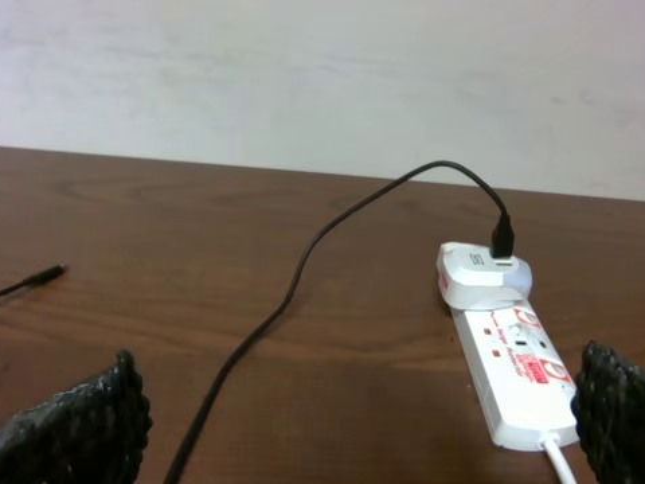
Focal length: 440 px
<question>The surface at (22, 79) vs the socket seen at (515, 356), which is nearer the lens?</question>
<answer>The socket seen at (515, 356).</answer>
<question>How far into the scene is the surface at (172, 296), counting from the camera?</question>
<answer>37.8 centimeters.</answer>
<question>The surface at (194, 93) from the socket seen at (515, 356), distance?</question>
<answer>49.1 centimeters.</answer>
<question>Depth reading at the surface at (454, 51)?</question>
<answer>52.9 centimeters.</answer>
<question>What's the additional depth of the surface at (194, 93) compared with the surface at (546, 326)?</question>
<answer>20.9 centimeters.</answer>
